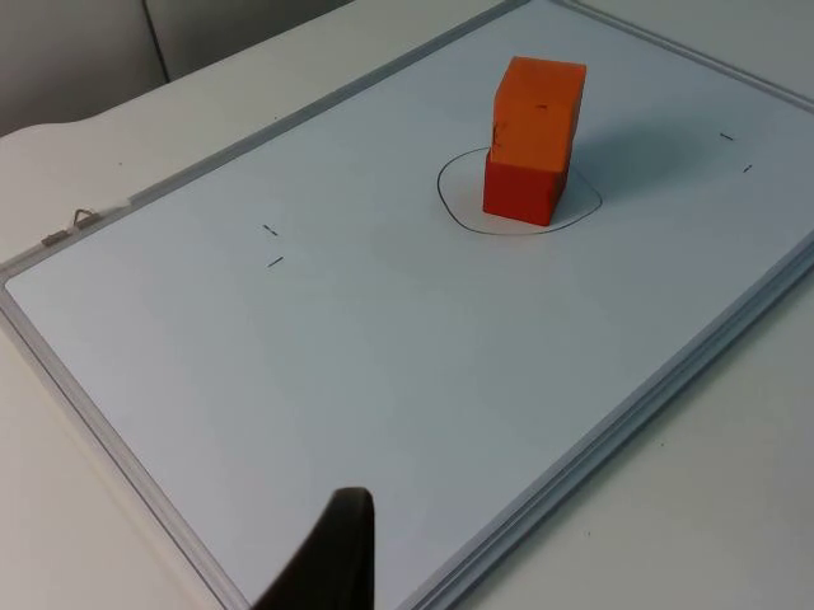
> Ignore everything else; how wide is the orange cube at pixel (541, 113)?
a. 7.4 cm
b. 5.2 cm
b
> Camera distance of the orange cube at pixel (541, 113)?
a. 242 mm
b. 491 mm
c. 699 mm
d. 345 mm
b
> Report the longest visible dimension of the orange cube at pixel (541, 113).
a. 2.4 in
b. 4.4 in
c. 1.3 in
b
